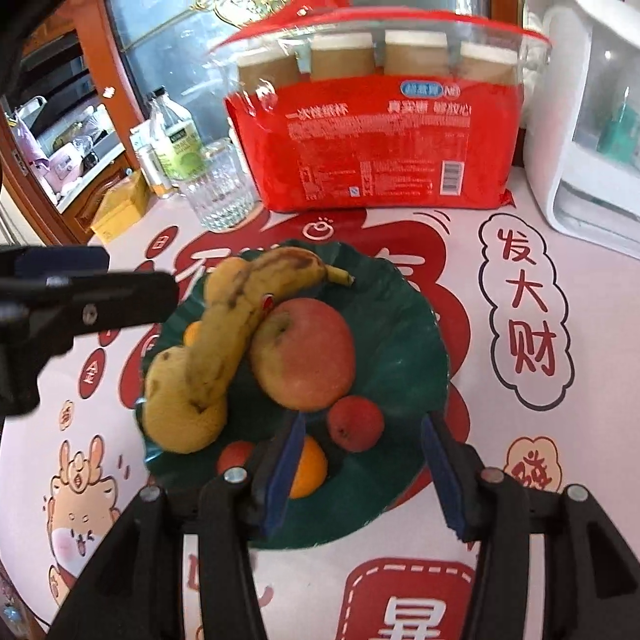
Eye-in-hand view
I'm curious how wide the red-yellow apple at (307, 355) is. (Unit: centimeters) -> 6.2 centimetres
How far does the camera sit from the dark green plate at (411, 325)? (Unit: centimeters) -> 20.6 centimetres
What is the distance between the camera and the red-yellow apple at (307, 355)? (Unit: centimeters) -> 15.8 centimetres
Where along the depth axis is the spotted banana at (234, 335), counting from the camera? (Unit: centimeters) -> 15.7 centimetres
